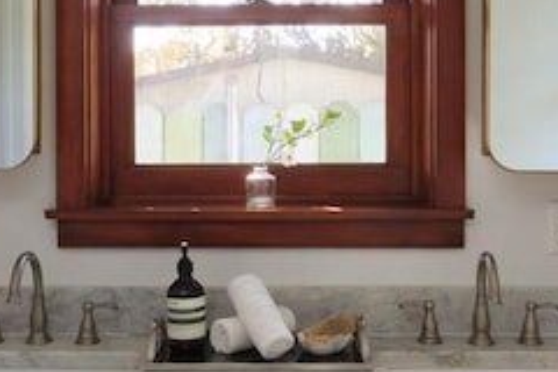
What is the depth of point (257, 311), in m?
1.67
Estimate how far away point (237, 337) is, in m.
1.69
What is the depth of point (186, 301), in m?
1.70
